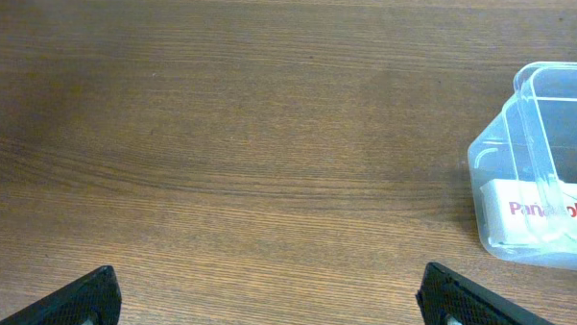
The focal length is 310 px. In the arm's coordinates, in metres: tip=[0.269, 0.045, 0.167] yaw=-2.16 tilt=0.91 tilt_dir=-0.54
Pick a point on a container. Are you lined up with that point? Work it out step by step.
Container: pixel (537, 154)
Where the gripper would land if it went straight down: (286, 306)
Gap right in the picture: about 0.170 m
Gap up in the picture: about 0.088 m
Picture right, in the arm's axes = (cos(yaw), sin(yaw)) = (cos(-2.16), sin(-2.16)) = (-0.556, -0.831)
Picture up, in the arm's axes = (-sin(yaw), cos(yaw)) = (0.831, -0.556)
Move = gap right * picture right + gap up * picture up = 0.170 * (-0.556, -0.831) + 0.088 * (0.831, -0.556) = (-0.021, -0.190) m
New position = tip + move = (0.269, 0.045) + (-0.021, -0.190) = (0.248, -0.145) m
Distance to move = sqrt((-0.021)^2 + (-0.190)^2) = 0.191 m
Lined up (within 0.02 m)? 0.191 >= 0.02, so no
